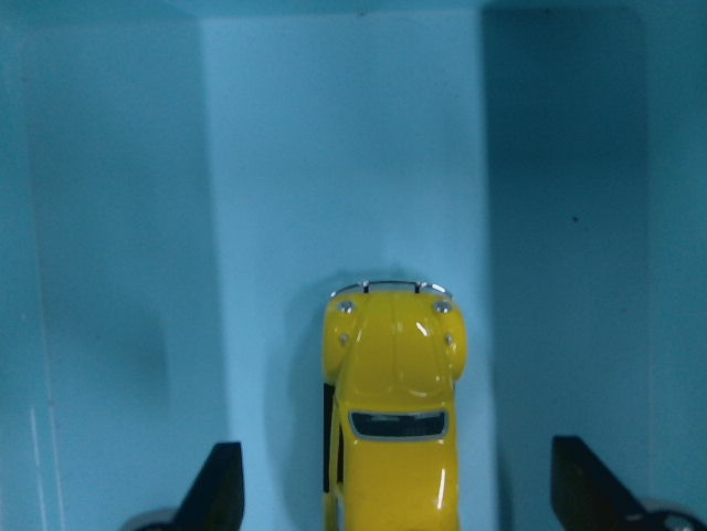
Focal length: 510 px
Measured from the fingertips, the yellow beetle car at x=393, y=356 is 34 millimetres away.
